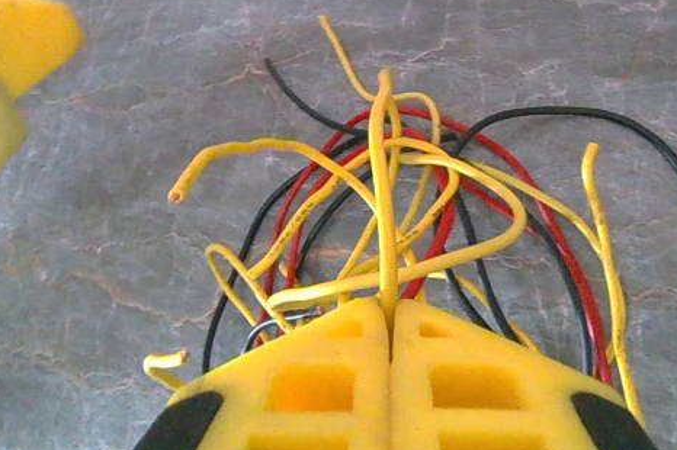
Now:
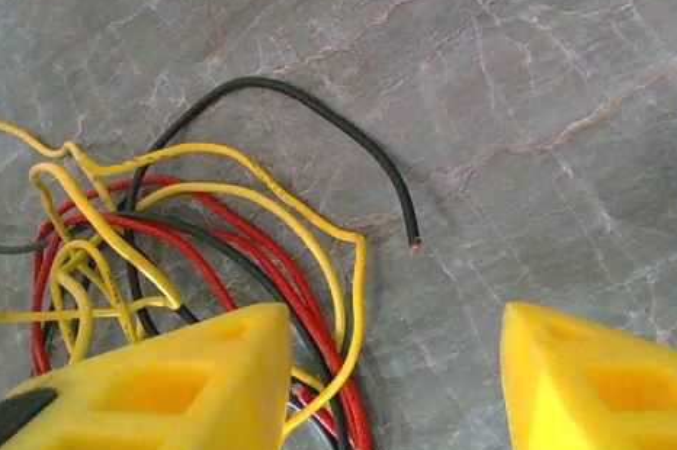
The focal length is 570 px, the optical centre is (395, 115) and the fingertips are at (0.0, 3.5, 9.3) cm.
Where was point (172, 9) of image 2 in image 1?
[597, 19]
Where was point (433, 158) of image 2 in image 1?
out of view
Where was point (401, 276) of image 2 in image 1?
out of view
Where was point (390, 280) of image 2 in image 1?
[675, 355]
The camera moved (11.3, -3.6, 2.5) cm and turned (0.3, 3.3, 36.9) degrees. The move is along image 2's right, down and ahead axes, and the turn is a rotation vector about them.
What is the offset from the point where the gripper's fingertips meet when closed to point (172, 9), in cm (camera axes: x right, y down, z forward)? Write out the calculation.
In image 1: (597, 19)
Lens distortion: small
With the camera's turn undone = (597, 19) rotated by (-0.3, -3.3, -36.9) degrees = (468, -67)
Shift in x = 468 - 172 = 296 px
Pixels from centre = 468 - 395 = 73 px
Depth = (focal length * move right - pixels from centre * move ahead) / shift = (570 * 11.3 - 73 * 2.5) / 296 = (6441 - 182.5) / 296 = 6258.5 / 296 = 21.1 cm
Right of the camera = (x - centre x) * depth / focal length = (172 - 395) * 21.1 / 570 = -8.3 cm
Down from the camera = (y - centre y) * depth / focal length = (9 - 115) * 21.1 / 570 = -3.9 cm
From the fingertips = (right, down, depth) - fingertips = (-8.3, -3.9, 21.1) - (0.0, 3.5, 9.3) = (-8.3, -7.4, 11.8) cm
Between the fingers? no
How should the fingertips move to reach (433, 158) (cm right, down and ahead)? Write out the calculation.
In image 1: out of view, so can't triangulate
Depth by eye ≈ 16.1 cm
Right of the camera = (x - centre x) * depth / focal length = (433 - 395) * 16.1 / 570 = 1.1 cm
Down from the camera = (y - centre y) * depth / focal length = (158 - 115) * 16.1 / 570 = 1.2 cm
From the fingertips = (right, down, depth) - fingertips = (1.1, 1.2, 16.1) - (0.0, 3.5, 9.3) = (1.1, -2.3, 6.8) cm
Between the fingers? no
